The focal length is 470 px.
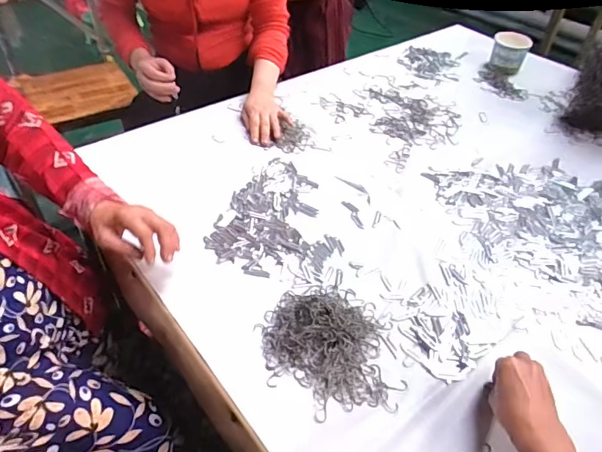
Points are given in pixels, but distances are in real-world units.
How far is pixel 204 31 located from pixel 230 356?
80.9cm

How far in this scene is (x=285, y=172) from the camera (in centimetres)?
86.7

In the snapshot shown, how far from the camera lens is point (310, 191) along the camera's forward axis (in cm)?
84.0

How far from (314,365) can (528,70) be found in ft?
3.38

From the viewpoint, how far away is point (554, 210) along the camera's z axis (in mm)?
818

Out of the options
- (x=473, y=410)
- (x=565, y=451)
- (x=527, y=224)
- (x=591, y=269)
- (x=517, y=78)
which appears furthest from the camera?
(x=517, y=78)

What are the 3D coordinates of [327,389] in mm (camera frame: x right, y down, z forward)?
(32, 198, 564)

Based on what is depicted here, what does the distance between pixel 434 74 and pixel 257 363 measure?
0.93 meters

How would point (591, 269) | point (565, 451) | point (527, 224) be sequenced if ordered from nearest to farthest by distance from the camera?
point (565, 451)
point (591, 269)
point (527, 224)

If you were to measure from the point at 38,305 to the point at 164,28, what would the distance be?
0.73 m

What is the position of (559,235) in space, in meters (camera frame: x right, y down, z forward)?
(0.422, 0.015, 0.765)

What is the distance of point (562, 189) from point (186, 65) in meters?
0.87

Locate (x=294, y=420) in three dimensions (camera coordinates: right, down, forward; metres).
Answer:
(-0.007, 0.223, 0.539)

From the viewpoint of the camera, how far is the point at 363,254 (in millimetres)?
735

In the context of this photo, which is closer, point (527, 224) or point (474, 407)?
point (474, 407)

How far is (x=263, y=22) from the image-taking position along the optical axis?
1122 millimetres

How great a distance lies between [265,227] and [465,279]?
31.9 centimetres

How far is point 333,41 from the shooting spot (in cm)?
149.8

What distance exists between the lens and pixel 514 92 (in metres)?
1.15

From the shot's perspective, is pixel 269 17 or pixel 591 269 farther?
pixel 269 17

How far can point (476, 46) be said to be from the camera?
130.5cm

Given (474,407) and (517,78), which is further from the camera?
(517,78)

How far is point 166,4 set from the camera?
105.0cm
